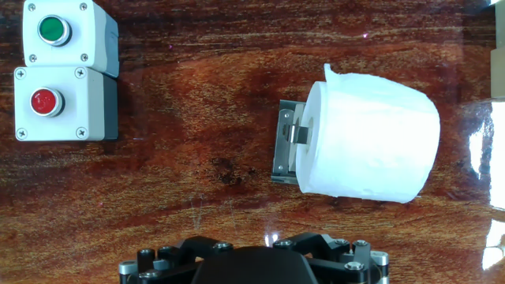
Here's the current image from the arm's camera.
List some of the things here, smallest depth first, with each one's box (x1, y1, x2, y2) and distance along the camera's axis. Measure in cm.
- white toilet paper roll: [296, 65, 440, 203], 32.8 cm
- white push button box: [14, 66, 118, 141], 34.7 cm
- white push button box: [23, 0, 119, 78], 35.6 cm
- metal toilet paper holder: [271, 100, 309, 185], 37.2 cm

